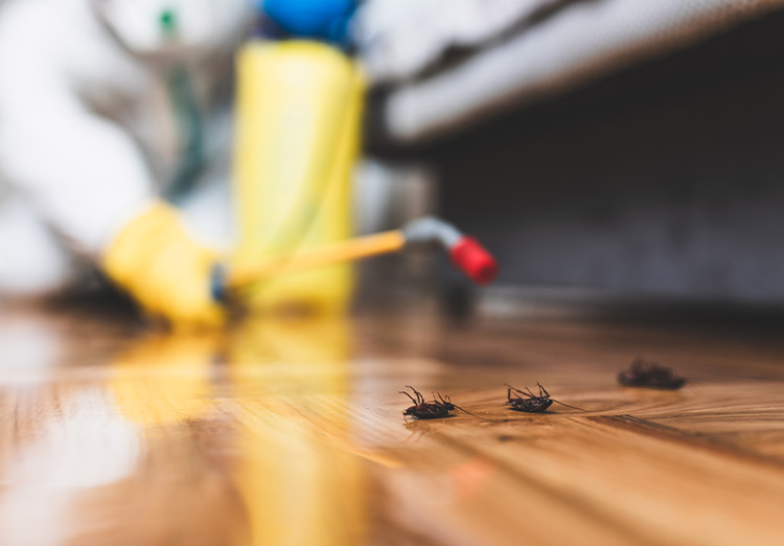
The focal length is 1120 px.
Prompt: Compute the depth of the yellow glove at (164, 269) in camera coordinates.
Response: 128.5 centimeters

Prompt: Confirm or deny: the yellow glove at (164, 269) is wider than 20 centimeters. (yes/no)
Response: No

